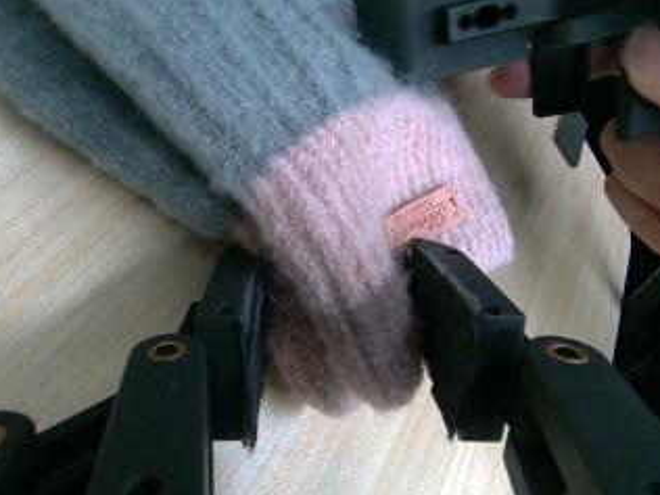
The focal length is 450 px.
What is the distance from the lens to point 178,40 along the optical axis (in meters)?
0.077

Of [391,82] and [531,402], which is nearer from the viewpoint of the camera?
[531,402]

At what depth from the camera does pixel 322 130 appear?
3.39 inches

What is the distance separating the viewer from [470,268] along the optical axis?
0.283 ft

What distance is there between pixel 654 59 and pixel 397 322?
9.2cm

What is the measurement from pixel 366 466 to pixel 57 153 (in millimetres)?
106

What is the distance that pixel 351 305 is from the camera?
0.085 metres

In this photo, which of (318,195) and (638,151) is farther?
(638,151)

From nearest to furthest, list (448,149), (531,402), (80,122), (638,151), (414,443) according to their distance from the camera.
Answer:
1. (531,402)
2. (80,122)
3. (448,149)
4. (414,443)
5. (638,151)

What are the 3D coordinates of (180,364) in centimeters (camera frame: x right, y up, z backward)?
(-2.1, -1.6, -6.2)

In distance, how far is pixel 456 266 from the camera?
8.7 cm

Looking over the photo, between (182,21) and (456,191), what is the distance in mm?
72

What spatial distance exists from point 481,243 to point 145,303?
84 millimetres

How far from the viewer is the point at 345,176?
8.7cm

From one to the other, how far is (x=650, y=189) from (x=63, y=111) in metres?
0.181

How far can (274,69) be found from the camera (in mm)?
84

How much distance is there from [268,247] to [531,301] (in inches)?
5.79

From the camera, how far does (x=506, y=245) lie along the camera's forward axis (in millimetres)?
128

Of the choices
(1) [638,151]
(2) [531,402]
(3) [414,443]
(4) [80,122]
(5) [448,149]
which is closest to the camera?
(2) [531,402]

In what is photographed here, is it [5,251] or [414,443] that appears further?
[414,443]

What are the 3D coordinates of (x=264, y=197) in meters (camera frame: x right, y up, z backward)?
(-0.012, 0.009, -0.081)

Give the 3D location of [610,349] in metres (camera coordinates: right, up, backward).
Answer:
(0.138, -0.051, -0.232)

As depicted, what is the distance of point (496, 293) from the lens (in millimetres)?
77
